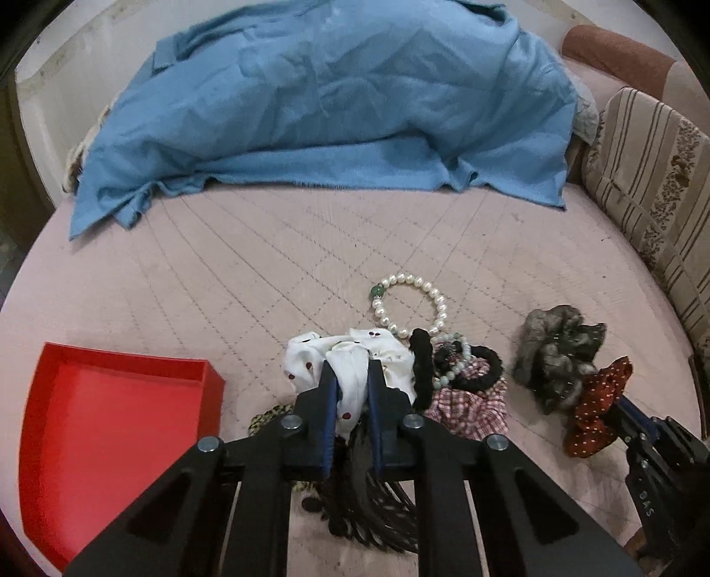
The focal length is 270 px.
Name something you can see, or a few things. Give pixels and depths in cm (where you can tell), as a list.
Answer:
- pearl bracelet (411, 306)
- black hair tie (471, 369)
- blue cloth (320, 111): 32.0 cm
- red tray (116, 426)
- grey sheer scrunchie (559, 355): 16.0 cm
- red checked scrunchie (471, 409): 15.2 cm

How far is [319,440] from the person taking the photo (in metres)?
0.071

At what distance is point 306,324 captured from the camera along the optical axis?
8.74 inches

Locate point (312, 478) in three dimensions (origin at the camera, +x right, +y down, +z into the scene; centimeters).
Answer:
(-1.1, 4.9, 6.2)

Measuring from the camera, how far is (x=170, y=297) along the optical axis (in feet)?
0.759

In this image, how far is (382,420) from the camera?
0.077 m

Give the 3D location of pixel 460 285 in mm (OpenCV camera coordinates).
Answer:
(106, -12, 253)

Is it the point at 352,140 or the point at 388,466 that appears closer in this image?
the point at 388,466

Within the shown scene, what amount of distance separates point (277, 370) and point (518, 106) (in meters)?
0.536

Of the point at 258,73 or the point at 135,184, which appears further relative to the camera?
the point at 135,184

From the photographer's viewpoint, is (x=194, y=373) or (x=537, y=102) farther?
(x=537, y=102)

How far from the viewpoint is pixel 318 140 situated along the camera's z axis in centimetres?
35.8

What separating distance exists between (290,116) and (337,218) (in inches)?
7.13

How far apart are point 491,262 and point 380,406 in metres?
0.250

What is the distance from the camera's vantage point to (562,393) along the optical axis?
6.00 inches

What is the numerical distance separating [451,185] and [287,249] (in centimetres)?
26.2

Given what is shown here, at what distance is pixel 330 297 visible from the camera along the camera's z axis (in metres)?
0.240

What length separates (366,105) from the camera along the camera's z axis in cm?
31.9
